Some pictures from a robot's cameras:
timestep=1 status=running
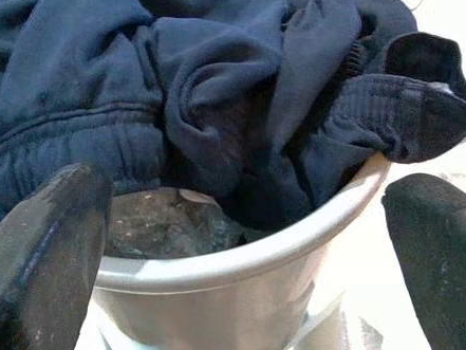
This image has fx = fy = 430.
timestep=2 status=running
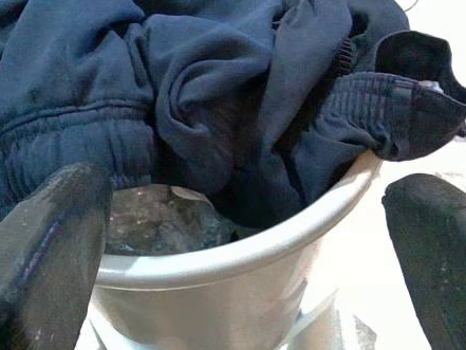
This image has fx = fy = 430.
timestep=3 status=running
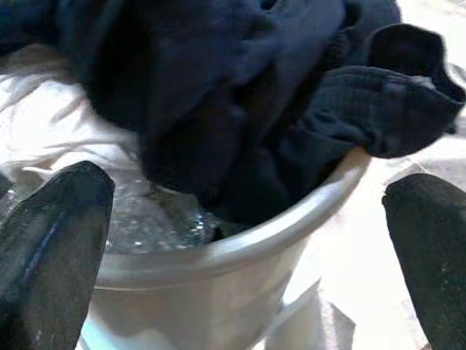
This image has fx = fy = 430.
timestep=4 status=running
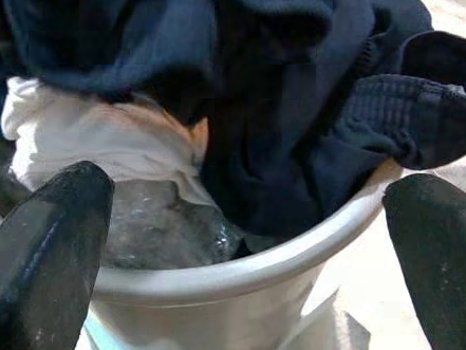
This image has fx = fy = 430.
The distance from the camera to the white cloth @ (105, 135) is 24.3 centimeters.
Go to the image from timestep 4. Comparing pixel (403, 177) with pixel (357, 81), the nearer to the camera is pixel (403, 177).
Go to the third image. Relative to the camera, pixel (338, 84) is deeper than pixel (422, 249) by 17.5 centimeters.
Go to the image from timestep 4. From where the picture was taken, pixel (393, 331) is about 80.1 centimeters away.
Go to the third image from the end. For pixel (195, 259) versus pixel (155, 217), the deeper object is pixel (155, 217).
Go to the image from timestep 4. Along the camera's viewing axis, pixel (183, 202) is 27.5 centimeters out.
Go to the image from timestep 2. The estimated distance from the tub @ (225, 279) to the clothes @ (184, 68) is 11.6 centimeters.
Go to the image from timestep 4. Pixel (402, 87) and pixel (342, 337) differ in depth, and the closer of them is pixel (402, 87).
